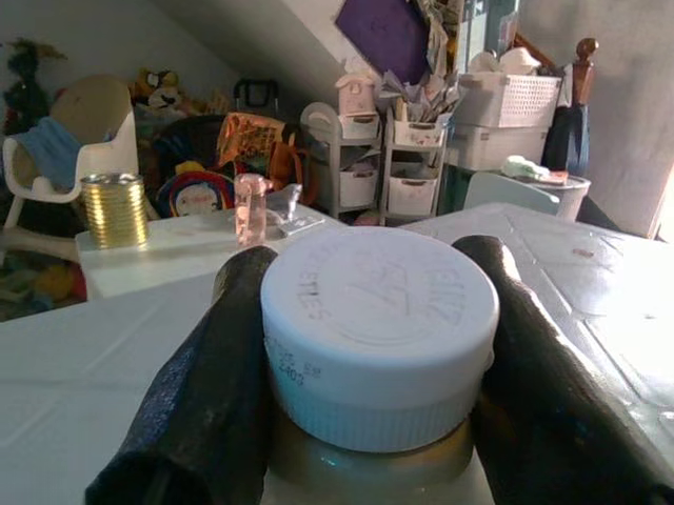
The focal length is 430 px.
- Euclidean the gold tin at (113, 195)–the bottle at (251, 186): 32 centimeters
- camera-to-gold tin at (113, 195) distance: 98 centimeters
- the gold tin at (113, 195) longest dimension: 17 centimeters
